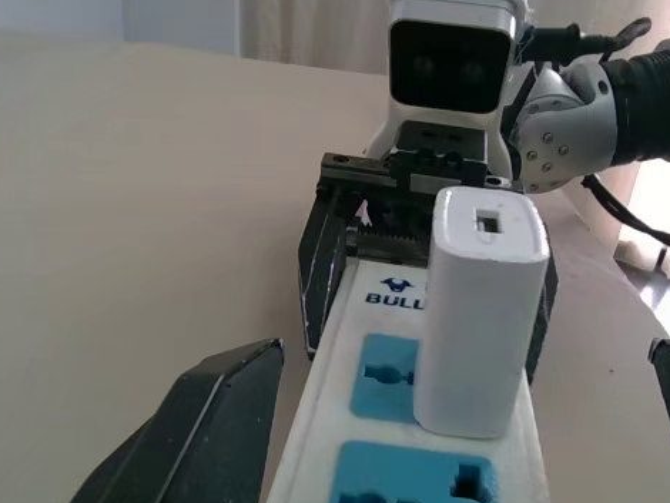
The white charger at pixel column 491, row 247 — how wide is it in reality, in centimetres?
I'd estimate 2.1 centimetres.
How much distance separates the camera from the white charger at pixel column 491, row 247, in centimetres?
It's roughly 10.5 centimetres from the lens.
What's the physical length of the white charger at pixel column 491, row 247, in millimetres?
It measures roughly 57 millimetres.
